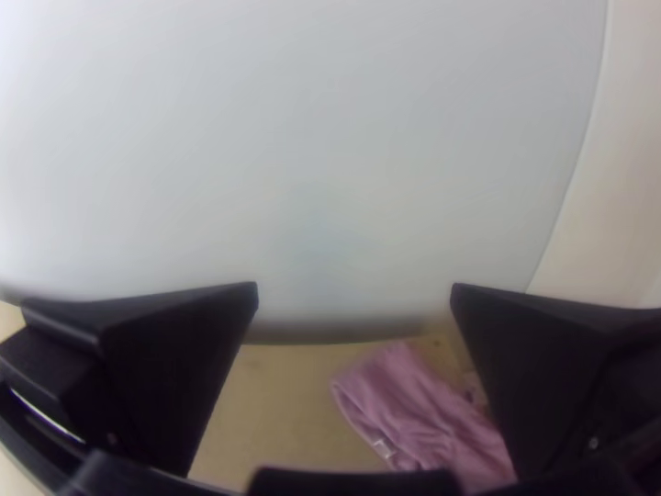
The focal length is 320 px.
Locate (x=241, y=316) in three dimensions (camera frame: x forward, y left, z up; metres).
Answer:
(0.098, 0.029, -0.022)

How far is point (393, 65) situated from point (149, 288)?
57.5cm

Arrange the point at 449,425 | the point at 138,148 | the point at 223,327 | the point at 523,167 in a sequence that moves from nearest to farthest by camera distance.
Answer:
the point at 223,327, the point at 449,425, the point at 138,148, the point at 523,167

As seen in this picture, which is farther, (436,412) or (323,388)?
(323,388)

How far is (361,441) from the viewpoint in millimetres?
353

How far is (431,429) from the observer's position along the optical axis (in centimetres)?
33.6

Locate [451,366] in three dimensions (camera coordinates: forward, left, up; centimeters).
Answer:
(43.6, -18.0, -18.6)

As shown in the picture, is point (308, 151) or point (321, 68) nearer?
point (321, 68)

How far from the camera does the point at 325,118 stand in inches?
15.74

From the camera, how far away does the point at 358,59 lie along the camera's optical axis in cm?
35.5

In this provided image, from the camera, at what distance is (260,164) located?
0.429 metres

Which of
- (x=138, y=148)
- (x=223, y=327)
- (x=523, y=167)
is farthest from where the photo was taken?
(x=523, y=167)

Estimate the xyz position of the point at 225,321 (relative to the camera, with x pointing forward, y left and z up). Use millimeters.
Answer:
(87, 31, -22)

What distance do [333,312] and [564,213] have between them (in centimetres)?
53.8

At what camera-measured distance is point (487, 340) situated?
81 millimetres

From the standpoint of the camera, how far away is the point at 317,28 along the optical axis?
1.068ft

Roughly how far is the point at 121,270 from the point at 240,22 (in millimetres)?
482

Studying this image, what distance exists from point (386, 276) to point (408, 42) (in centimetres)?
40.0

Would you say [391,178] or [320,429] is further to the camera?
[391,178]

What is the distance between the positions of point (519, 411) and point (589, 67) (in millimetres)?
637

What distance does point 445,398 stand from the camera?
1.231 ft

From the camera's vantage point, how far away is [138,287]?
53.8 cm

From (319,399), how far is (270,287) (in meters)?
0.228
